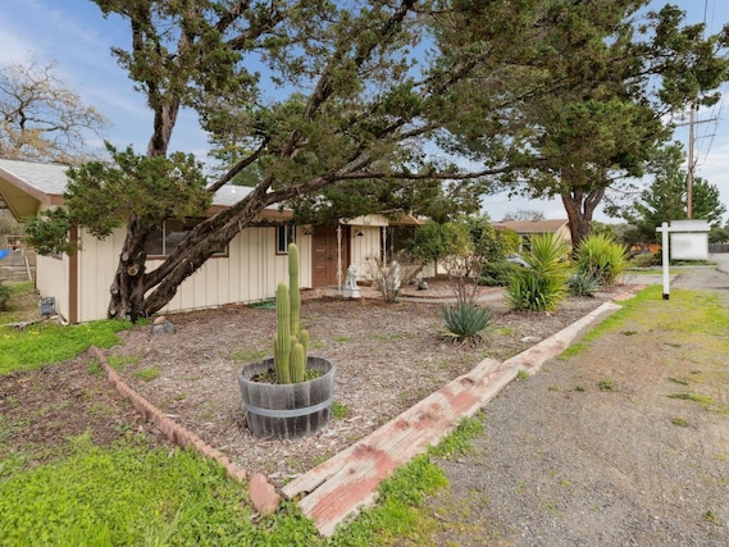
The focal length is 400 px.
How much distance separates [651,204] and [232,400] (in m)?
29.0

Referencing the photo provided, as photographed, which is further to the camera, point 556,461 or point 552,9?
point 552,9

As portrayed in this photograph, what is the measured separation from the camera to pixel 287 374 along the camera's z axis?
297 cm

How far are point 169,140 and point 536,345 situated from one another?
6448 mm

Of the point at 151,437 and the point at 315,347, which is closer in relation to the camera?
the point at 151,437

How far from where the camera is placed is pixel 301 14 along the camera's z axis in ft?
20.0

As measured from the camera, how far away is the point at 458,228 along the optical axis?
14.4 m

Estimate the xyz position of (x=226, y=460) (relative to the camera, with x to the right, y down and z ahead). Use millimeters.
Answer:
(-898, 1211, 2563)

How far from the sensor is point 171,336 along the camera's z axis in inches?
244

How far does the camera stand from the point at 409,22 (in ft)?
19.8

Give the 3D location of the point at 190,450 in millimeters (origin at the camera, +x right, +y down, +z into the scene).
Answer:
(-1208, 1224, 2730)

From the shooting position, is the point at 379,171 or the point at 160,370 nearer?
the point at 160,370

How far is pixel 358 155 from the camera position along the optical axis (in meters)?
6.46

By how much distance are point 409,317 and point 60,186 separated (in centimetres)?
713

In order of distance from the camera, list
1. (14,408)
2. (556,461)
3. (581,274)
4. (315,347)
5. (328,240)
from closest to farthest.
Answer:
1. (556,461)
2. (14,408)
3. (315,347)
4. (581,274)
5. (328,240)

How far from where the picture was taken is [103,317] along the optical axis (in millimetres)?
7519

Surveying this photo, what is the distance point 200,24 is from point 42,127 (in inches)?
760

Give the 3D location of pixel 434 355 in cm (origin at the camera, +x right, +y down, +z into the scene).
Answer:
(88, 103, 508)

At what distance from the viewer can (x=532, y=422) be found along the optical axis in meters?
3.37

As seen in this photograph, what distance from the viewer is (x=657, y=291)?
38.0 feet

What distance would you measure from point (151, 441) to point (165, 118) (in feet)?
17.5

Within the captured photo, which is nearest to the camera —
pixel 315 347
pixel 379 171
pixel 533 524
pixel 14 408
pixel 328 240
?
pixel 533 524

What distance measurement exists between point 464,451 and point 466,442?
0.14 metres
